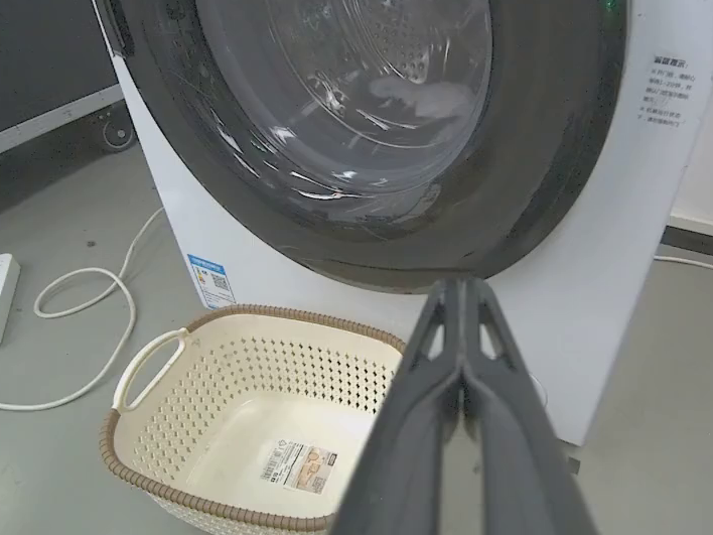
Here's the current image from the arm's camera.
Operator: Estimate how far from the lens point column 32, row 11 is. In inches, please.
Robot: 43.1 inches or so.
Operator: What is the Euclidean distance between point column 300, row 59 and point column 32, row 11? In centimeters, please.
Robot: About 88.6 centimeters, straight-line.
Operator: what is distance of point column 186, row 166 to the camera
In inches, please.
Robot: Estimated at 23.4 inches.
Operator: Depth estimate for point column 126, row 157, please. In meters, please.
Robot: I'd estimate 1.394 meters.
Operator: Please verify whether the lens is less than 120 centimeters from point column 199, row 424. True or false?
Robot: true
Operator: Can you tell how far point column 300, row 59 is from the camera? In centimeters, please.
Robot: Depth: 51.1 centimeters.
